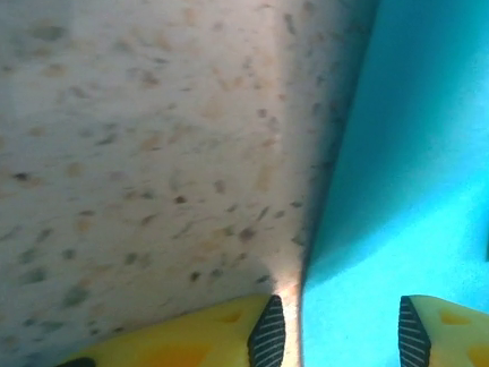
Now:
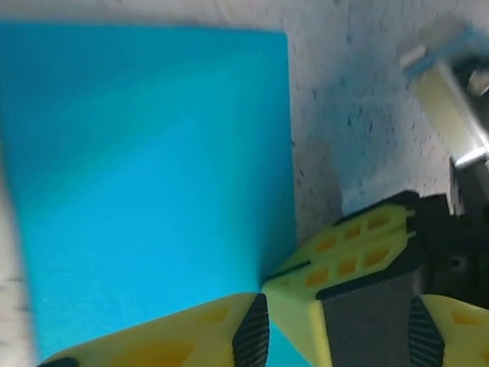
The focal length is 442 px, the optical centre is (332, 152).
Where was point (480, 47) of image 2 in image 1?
out of view
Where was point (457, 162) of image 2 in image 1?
out of view
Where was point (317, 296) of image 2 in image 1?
out of view
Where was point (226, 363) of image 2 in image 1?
on the gripper
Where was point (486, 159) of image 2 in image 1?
out of view
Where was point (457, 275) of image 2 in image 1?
out of view
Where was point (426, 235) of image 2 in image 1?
out of view
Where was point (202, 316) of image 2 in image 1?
on the gripper
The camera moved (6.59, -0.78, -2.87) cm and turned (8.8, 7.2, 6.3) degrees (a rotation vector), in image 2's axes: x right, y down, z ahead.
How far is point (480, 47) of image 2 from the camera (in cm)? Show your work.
In image 1: out of view, so can't triangulate
Depth ≈ 11.3 cm
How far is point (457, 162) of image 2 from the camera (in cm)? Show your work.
In image 1: out of view, so can't triangulate
Depth ≈ 13.0 cm
